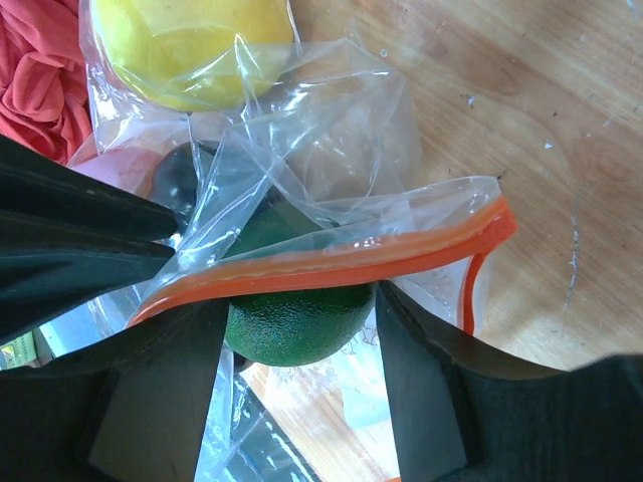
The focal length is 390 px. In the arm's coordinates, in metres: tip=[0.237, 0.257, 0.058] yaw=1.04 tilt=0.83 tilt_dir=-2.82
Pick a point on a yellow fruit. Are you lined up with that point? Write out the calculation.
Yellow fruit: at (182, 52)
Going straight down, the gripper lands at: (301, 289)
Error right in the image ~ -0.059 m
Error up in the image ~ 0.085 m
Image right, in the arm's axes = (cos(yaw), sin(yaw)) = (cos(1.04), sin(1.04)) = (0.506, 0.862)
Image up, in the arm's axes = (-sin(yaw), cos(yaw)) = (-0.862, 0.506)
Move = error right * image right + error up * image up = -0.059 * (0.506, 0.862) + 0.085 * (-0.862, 0.506) = (-0.103, -0.008) m
New position = tip + move = (0.237, 0.257) + (-0.103, -0.008) = (0.134, 0.249) m
Length of the move = sqrt((-0.103)**2 + (-0.008)**2) = 0.103 m
Lined up (within 0.02 m)? 0.103 >= 0.02, so no
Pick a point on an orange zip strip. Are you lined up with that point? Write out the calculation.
Orange zip strip: at (407, 253)
Going straight down, the gripper lands at: (301, 289)
Error right in the image ~ 0.052 m
Error up in the image ~ 0.035 m
Image right, in the arm's axes = (cos(yaw), sin(yaw)) = (cos(1.04), sin(1.04)) = (0.506, 0.862)
Image up, in the arm's axes = (-sin(yaw), cos(yaw)) = (-0.862, 0.506)
Move = error right * image right + error up * image up = 0.052 * (0.506, 0.862) + 0.035 * (-0.862, 0.506) = (-0.004, 0.063) m
New position = tip + move = (0.237, 0.257) + (-0.004, 0.063) = (0.233, 0.320) m
Length of the move = sqrt((-0.004)**2 + 0.063**2) = 0.063 m
Lined up (within 0.02 m)? 0.063 >= 0.02, so no
